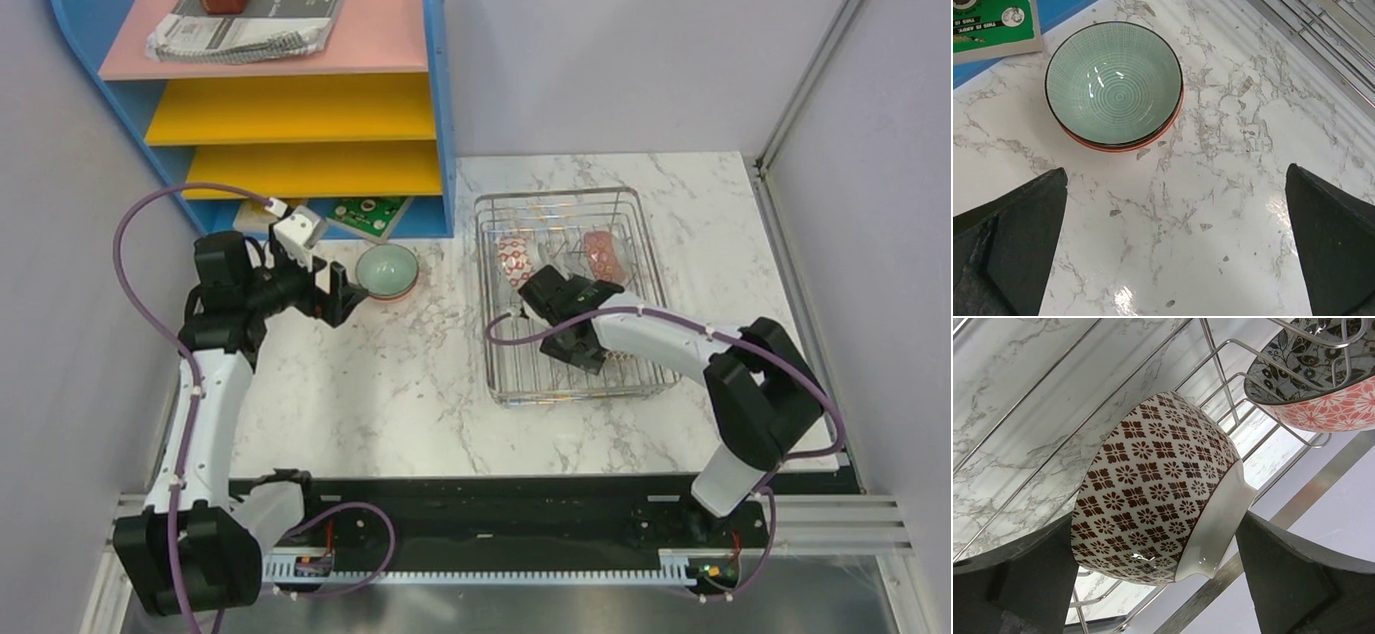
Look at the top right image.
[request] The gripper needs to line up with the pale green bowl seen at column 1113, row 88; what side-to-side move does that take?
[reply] Left by 6.0 cm
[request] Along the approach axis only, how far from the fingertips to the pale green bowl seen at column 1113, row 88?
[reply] 17.9 cm
